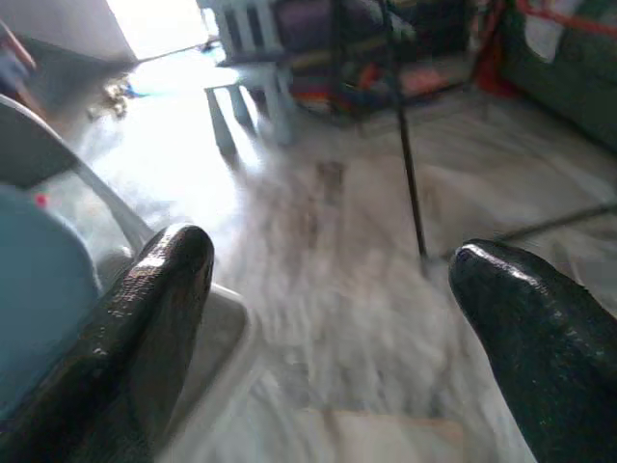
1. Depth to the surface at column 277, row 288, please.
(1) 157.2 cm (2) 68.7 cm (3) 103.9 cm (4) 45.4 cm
3
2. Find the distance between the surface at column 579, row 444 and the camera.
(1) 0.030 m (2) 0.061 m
2
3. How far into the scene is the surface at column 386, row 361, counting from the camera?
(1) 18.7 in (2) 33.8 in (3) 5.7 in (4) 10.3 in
2
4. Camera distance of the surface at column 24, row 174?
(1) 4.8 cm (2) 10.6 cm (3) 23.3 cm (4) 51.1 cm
4
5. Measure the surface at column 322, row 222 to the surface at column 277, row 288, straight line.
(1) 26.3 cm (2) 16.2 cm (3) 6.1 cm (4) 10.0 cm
1
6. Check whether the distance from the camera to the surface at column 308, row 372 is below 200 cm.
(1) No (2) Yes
2
